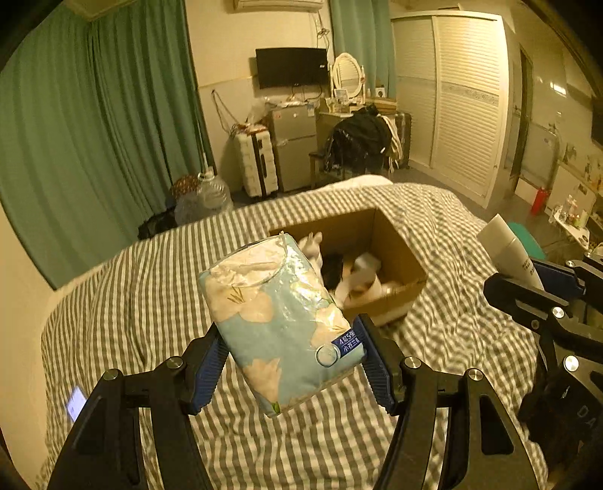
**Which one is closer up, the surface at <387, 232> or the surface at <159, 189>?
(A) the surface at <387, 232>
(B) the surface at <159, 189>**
A

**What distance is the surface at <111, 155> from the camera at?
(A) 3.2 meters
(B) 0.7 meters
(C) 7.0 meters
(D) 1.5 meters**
D

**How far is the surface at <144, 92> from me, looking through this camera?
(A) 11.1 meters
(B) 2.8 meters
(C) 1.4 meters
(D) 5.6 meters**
C

